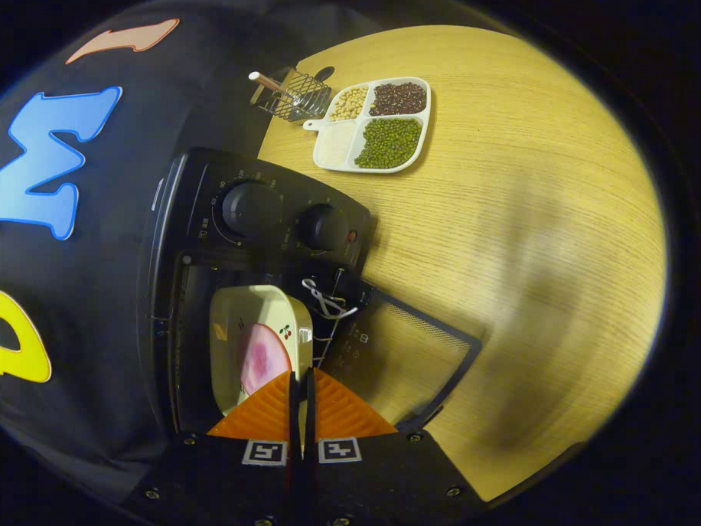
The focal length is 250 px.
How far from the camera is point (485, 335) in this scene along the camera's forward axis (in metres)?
0.18

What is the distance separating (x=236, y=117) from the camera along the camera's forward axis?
0.37m

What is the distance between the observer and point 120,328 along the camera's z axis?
31.0cm

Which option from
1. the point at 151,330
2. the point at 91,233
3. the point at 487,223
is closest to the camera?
the point at 151,330

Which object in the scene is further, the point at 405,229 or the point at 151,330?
the point at 405,229

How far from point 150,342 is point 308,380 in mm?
107

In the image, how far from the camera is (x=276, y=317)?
142 millimetres

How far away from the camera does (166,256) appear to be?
10.6cm

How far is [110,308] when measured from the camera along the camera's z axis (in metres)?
0.29

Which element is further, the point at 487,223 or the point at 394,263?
the point at 394,263

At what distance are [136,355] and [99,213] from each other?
0.36 metres

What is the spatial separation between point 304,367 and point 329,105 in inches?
14.41

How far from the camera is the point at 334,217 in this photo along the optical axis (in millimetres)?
180

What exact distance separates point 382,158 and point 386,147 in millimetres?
16

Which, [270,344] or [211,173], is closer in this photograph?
[211,173]

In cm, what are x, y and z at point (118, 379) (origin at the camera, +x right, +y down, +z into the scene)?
(-49.3, 29.8, 28.7)

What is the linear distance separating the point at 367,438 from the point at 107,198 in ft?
1.63

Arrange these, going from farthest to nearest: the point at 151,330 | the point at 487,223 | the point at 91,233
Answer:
the point at 91,233
the point at 487,223
the point at 151,330

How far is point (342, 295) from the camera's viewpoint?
21.4 centimetres

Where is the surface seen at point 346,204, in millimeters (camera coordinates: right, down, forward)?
(-2, -56, 204)

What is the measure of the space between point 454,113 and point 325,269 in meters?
0.23

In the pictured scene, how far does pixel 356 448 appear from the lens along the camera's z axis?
5.8 cm

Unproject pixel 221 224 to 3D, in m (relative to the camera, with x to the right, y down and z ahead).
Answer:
(-0.075, -0.027, 0.127)
